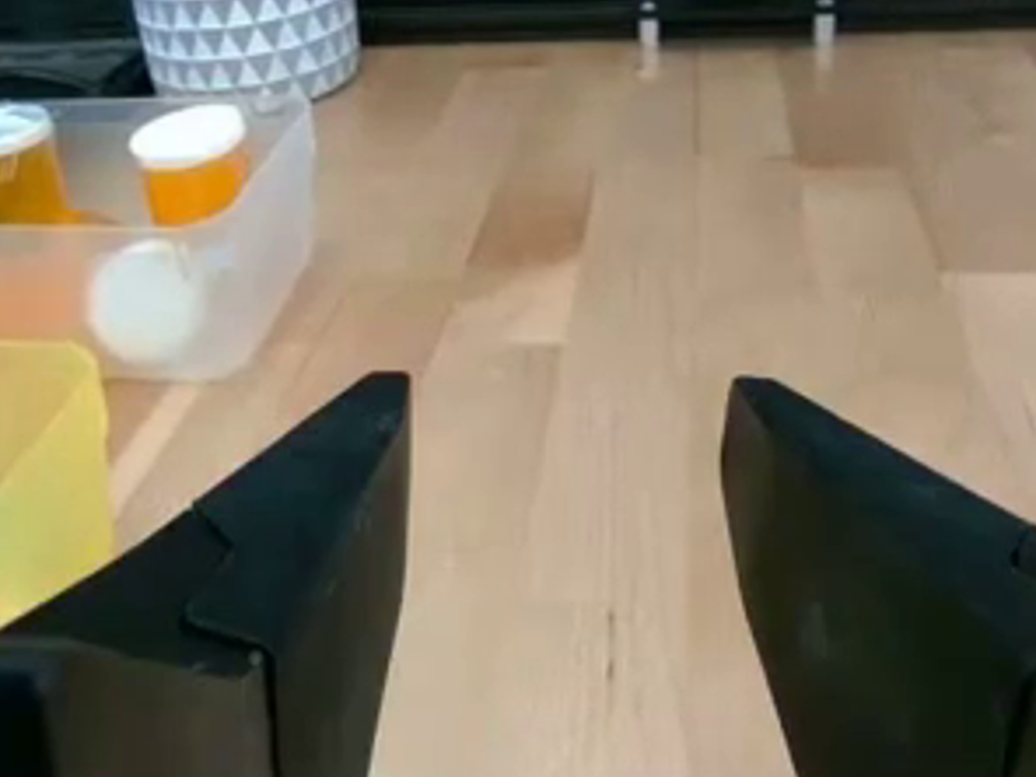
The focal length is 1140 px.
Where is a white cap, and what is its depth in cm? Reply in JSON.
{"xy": [197, 134], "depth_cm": 45.3}
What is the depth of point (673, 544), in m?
0.32
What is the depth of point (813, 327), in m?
0.42
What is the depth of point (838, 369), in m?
0.39
